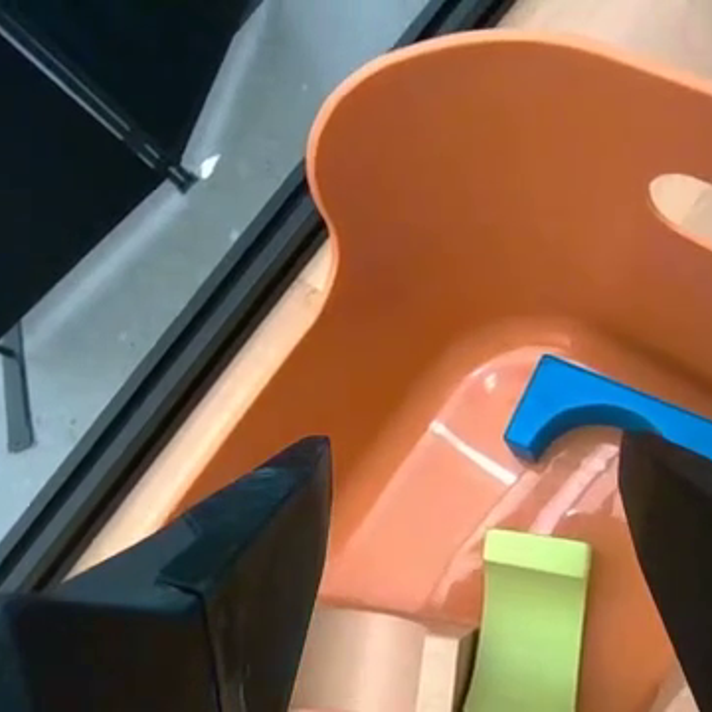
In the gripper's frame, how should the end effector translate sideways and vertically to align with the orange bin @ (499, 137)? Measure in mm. Shift 9mm right and 54mm up.
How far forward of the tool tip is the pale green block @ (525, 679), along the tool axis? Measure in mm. The pale green block @ (525, 679) is 40mm ahead.
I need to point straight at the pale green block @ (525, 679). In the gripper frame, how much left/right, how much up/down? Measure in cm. Move the gripper 2.0cm right and 8.8cm down.
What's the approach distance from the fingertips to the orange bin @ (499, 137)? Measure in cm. The orange bin @ (499, 137): 5.6cm.
